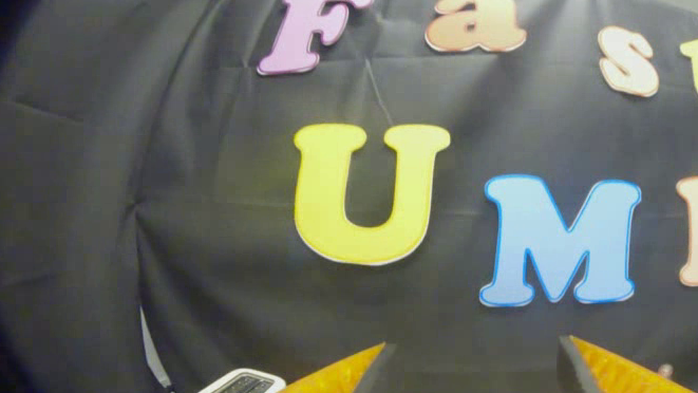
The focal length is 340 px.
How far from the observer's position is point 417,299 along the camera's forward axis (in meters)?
0.674

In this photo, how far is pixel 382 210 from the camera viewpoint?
2.398 ft

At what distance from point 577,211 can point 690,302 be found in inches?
16.86

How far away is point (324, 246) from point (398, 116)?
372 mm

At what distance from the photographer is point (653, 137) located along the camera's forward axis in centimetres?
56.3

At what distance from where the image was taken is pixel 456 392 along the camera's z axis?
62.3cm

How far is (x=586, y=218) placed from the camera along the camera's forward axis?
0.589 metres

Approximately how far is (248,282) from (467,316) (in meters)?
0.518

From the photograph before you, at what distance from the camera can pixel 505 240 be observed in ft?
2.092

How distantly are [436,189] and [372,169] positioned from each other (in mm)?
154

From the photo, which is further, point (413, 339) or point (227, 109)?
point (227, 109)

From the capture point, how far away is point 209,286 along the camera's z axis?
0.819 m

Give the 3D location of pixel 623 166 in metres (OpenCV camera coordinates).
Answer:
(0.617, -0.084, 0.581)

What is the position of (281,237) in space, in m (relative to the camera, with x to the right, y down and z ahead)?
(-0.162, 0.104, 0.778)

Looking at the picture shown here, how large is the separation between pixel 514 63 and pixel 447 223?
480mm

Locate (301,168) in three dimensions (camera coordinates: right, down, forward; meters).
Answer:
(-0.115, -0.073, 0.792)

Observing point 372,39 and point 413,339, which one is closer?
point 413,339

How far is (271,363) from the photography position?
755 mm

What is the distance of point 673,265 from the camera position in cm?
49.3

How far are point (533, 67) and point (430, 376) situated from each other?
88.0 cm

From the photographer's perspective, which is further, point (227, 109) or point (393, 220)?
point (227, 109)
